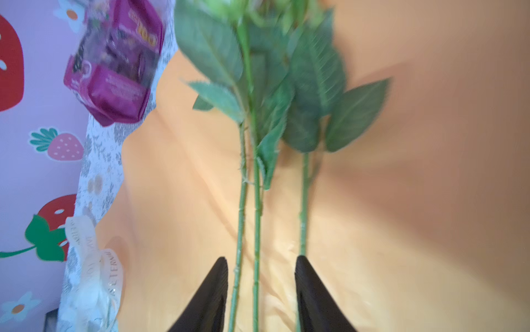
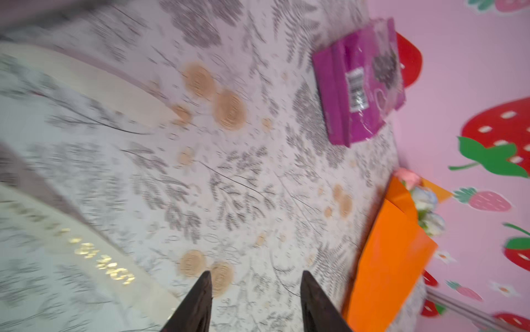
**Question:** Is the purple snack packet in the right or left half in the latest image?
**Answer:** Right.

